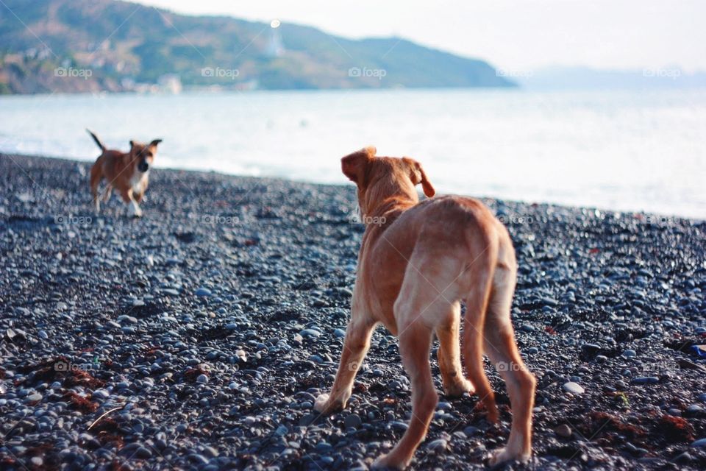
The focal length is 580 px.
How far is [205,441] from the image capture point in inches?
169

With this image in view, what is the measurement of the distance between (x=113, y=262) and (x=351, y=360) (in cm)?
585

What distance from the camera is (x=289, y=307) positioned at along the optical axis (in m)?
7.43

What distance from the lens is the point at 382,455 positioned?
4.04 metres

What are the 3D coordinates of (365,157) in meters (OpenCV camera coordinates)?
(0.12, -0.71, 5.36)

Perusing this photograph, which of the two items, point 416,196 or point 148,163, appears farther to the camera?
point 148,163

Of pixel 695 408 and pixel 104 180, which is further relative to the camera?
pixel 104 180

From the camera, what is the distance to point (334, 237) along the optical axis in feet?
37.9

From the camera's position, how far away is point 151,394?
5.05 m

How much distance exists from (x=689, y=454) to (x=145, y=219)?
37.0 ft

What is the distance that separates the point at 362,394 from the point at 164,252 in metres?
5.94

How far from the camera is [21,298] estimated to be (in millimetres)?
7426

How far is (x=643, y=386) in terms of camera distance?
5.22 meters

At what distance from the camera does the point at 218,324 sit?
22.2ft

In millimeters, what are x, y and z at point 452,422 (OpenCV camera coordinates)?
(783, 1465, 4598)

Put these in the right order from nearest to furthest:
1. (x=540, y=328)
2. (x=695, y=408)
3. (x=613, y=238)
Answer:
(x=695, y=408) < (x=540, y=328) < (x=613, y=238)

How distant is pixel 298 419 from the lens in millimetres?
4652

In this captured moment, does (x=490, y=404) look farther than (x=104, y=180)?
No

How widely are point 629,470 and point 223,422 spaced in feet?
9.70

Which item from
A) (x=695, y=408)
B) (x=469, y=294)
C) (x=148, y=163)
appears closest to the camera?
(x=469, y=294)

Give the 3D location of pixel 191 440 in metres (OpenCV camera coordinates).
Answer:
(-1.19, 1.51, 4.31)

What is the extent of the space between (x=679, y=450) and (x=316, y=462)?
2.60m

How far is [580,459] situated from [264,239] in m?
8.01
